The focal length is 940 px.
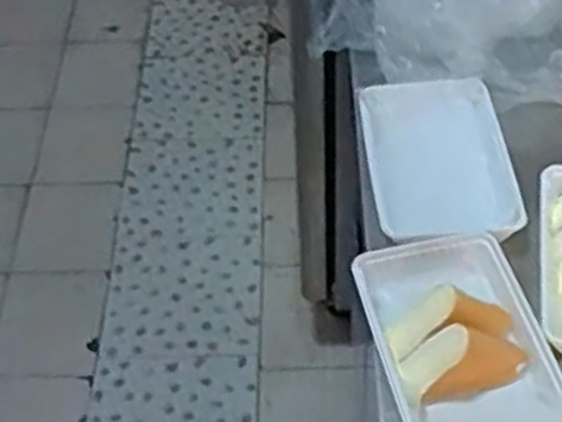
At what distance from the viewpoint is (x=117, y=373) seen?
164.6 cm

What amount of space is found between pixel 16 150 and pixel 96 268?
379 millimetres

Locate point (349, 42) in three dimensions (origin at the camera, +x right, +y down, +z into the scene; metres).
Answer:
(0.076, -0.184, 1.048)

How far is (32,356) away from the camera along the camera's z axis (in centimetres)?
167.6

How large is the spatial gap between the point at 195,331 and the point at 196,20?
89.7 cm

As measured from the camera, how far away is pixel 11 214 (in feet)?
6.22

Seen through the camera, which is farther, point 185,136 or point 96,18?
point 96,18

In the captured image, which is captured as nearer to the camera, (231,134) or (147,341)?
(147,341)

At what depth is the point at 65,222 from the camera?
1887mm

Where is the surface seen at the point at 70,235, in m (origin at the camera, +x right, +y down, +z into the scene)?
(-0.412, 0.050, 1.860)

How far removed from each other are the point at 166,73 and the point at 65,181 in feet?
1.28

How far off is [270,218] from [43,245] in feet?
1.46

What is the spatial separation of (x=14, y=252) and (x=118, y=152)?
0.33m

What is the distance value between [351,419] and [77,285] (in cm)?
59.7

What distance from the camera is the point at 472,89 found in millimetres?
929

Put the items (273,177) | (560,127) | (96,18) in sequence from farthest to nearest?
(96,18)
(273,177)
(560,127)

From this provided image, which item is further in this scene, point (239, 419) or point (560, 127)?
point (239, 419)

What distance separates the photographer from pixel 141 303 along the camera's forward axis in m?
1.75

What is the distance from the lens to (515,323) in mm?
760

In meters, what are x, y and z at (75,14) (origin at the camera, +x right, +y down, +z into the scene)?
(-0.488, -0.463, 2.304)

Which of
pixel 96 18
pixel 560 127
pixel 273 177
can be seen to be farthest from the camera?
pixel 96 18

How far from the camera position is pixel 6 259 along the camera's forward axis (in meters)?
1.82

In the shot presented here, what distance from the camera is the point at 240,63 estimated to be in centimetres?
222.2
